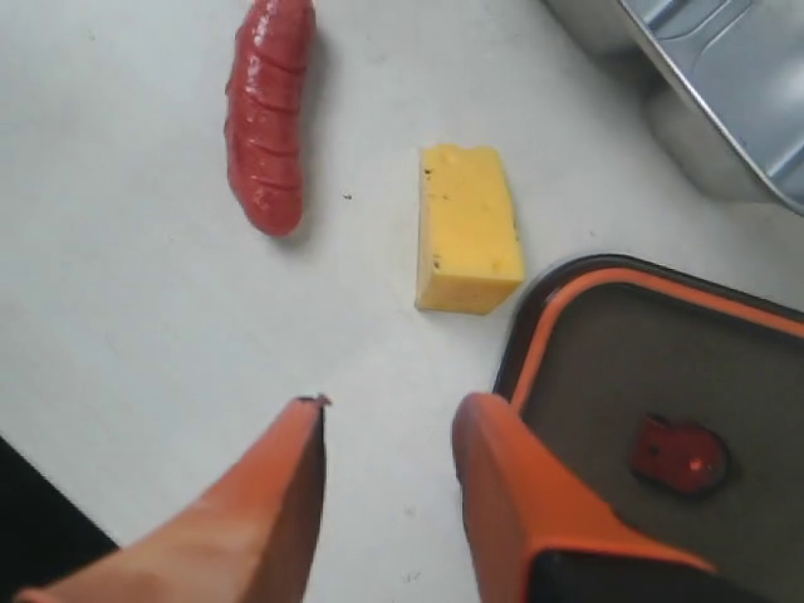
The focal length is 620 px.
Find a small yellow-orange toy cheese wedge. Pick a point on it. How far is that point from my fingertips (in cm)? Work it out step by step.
Where the fingertips would meet: pixel (397, 440), depth ≈ 12.0 cm
Small yellow-orange toy cheese wedge: pixel (469, 226), depth ≈ 23.4 cm
Forward = object depth - fingertip depth = 23.4 - 12.0 = 11.4 cm
Right of the fingertips ≈ 2.7 cm
Down from the fingertips ≈ -5.1 cm
Straight-line distance = √(forward² + right² + down²) = √(11.4² + 2.7² + (-5.1)²) = 12.8 cm
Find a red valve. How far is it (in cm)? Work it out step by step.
Pixel: (676, 456)
Edges: (670, 490), (693, 422)
Size in pixels = √((693 - 670)² + (490 - 422)²) = 72 px
True size ≈ 3.2 cm
Depth = focal length × true size / size in pixels = 620 × 3.2 / 72 = 27.6 cm
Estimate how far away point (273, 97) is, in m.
0.227
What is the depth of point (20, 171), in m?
0.245
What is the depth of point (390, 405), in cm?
26.5
